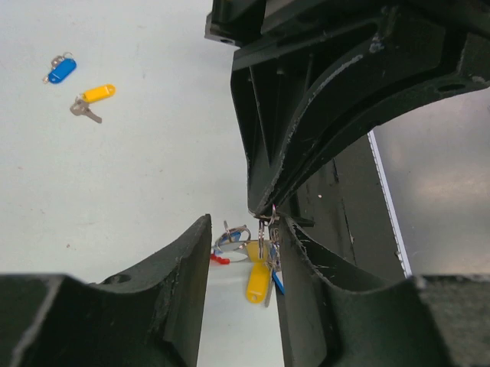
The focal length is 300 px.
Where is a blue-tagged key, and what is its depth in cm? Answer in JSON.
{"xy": [63, 64], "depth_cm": 45.8}
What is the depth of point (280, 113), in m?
0.138
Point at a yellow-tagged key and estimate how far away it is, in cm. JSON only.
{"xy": [106, 91], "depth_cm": 44.5}
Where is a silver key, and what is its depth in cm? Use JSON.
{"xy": [79, 108], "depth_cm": 43.4}
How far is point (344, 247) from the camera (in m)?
0.373
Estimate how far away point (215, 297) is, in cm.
35.1
